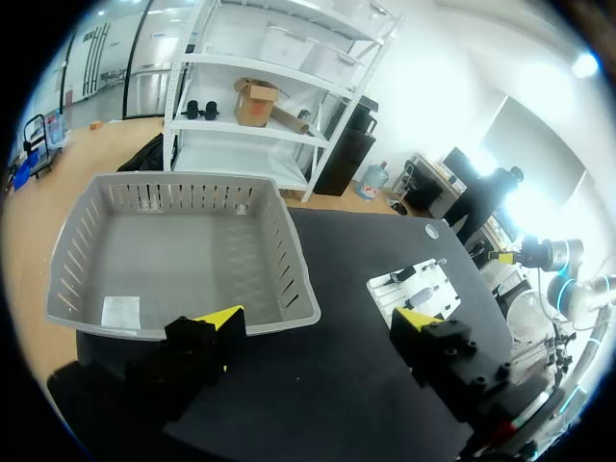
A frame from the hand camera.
Input: The box at <290, 250> is less than 10 cm from camera, true?
Output: Nope.
Input: Not the pixel distance, the real one: how far is the board at <423, 290> from the box at <290, 250>, in centimeters? No need to be exact.
Output: 25 cm.
Input: Measured from the camera, is the board at <423, 290> farther than pixel <188, 192>?
Output: Yep.
